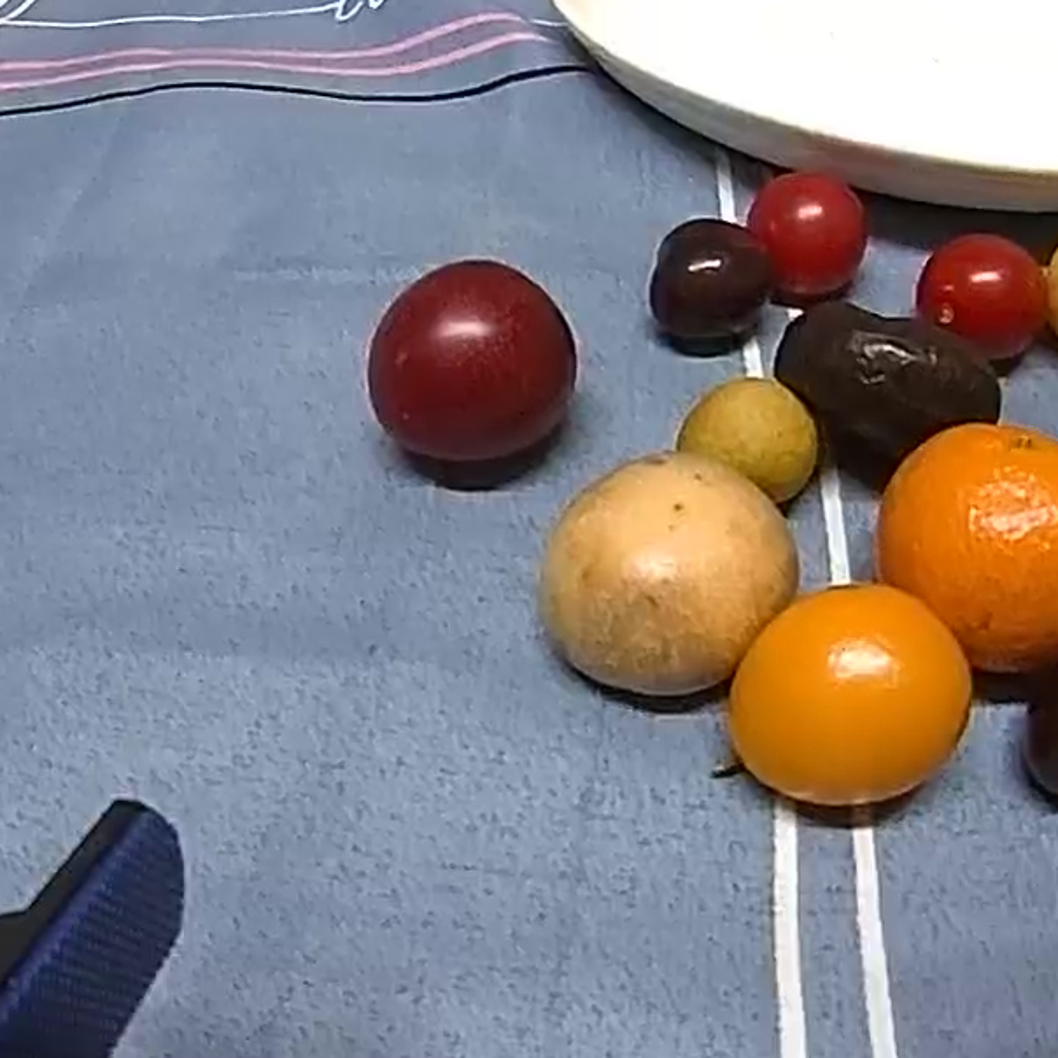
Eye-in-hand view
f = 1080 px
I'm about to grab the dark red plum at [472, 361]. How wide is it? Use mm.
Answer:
Approximately 42 millimeters
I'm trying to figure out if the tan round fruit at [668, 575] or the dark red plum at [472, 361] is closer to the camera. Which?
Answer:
The tan round fruit
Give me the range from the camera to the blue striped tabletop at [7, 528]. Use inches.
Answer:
Approximately 8.3 inches
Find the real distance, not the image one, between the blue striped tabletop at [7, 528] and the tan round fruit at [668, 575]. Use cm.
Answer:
Approximately 14.8 centimeters
